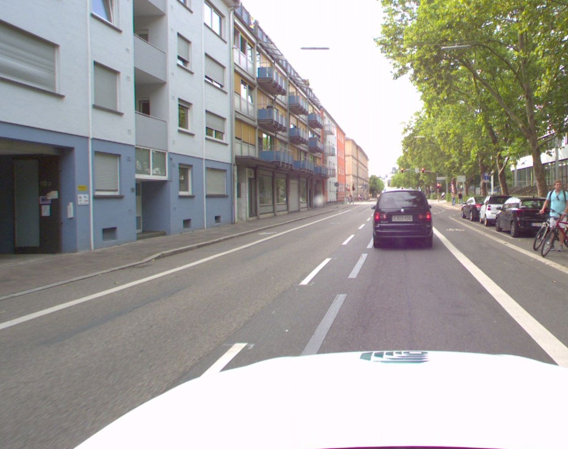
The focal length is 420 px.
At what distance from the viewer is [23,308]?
772 cm

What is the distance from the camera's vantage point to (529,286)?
6.20 meters

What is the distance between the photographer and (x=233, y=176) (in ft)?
80.1

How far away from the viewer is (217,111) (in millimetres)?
22662

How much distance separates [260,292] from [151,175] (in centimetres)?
1160

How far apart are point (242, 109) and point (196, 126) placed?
6584mm

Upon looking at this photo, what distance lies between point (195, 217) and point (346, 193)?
181ft

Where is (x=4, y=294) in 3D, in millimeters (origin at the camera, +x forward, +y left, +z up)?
(9095, 4780, -1183)

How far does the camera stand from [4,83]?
1162cm

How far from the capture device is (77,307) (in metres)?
7.31

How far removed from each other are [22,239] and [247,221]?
13.6 m

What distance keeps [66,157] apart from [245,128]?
1408 centimetres

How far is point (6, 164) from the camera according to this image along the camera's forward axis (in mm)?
14356

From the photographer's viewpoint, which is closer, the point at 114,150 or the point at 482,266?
the point at 482,266

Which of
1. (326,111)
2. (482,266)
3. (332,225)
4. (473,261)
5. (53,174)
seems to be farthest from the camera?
(326,111)

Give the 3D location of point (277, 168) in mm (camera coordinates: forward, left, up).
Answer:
(32646, 218, 4207)

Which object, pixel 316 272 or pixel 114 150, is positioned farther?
pixel 114 150

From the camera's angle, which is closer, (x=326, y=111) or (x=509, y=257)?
(x=509, y=257)

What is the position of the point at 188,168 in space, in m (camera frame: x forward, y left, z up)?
(20.28, 4.00, 2.55)

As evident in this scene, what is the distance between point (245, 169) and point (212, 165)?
15.1ft

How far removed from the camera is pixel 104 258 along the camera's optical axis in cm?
1301

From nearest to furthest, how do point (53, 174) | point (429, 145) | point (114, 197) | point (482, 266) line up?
point (482, 266), point (53, 174), point (114, 197), point (429, 145)

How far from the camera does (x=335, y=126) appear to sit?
62044mm
